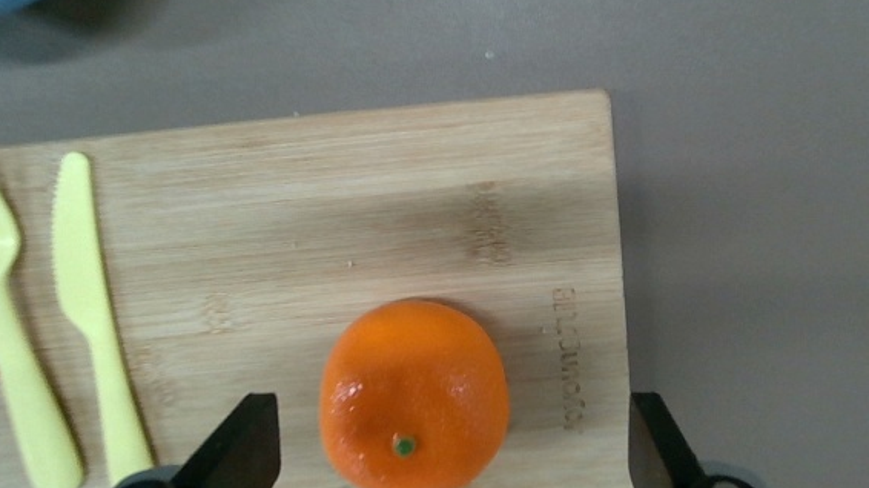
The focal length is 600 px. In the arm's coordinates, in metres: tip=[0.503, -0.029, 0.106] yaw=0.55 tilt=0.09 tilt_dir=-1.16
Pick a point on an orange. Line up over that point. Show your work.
Orange: at (415, 390)
Where the gripper would land: (472, 284)
Error right in the picture ≈ -0.018 m
Error up in the picture ≈ -0.020 m
Picture right, in the arm's axes = (cos(yaw), sin(yaw)) = (cos(0.55), sin(0.55)) = (0.853, 0.523)
Picture up, in the arm's axes = (-sin(yaw), cos(yaw)) = (-0.523, 0.853)
Move = error right * picture right + error up * picture up = -0.018 * (0.853, 0.523) + (-0.020) * (-0.523, 0.853) = (-0.005, -0.026) m
Target = tip + move = (0.503, -0.029) + (-0.005, -0.026) = (0.498, -0.055) m
Distance to move = sqrt((-0.005)^2 + (-0.026)^2) = 0.026 m
Lined up already (within 0.02 m)? 0.026 >= 0.02, so no
